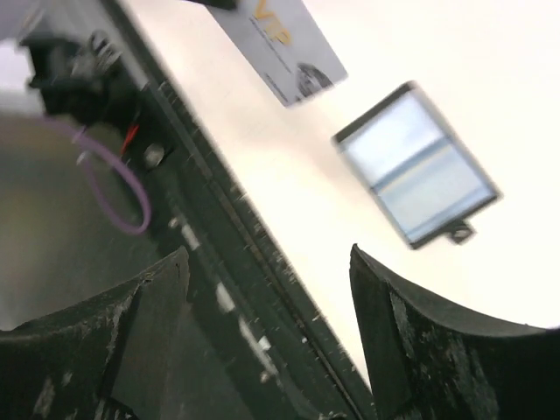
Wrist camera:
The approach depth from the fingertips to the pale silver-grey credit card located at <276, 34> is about 0.120 m.
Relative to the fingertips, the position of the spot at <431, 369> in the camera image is lower.
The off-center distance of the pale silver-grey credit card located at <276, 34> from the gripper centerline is 0.004 m right.
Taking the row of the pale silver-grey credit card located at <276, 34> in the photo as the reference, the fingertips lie below it.
